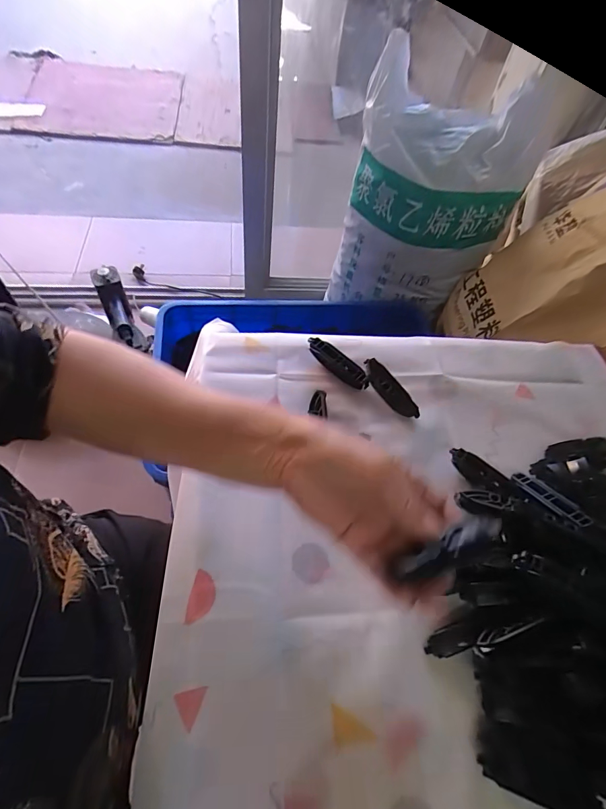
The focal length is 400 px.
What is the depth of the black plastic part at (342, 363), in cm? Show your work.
Edge pixels: (308, 341), (367, 387)
Actual size ≈ 8.3 cm
Size in the image = √((367 − 308)² + (387 − 341)²) = 75 px
Distance from the camera = focal length × actual size ÷ size in the image = 400 × 8.3 ÷ 75 = 44.3 cm
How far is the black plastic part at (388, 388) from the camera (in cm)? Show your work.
Edge pixels: (364, 361), (415, 418)
Actual size ≈ 8.2 cm
Size in the image = √((415 − 364)² + (418 − 361)²) = 76 px
Distance from the camera = focal length × actual size ÷ size in the image = 400 × 8.2 ÷ 76 = 43.2 cm
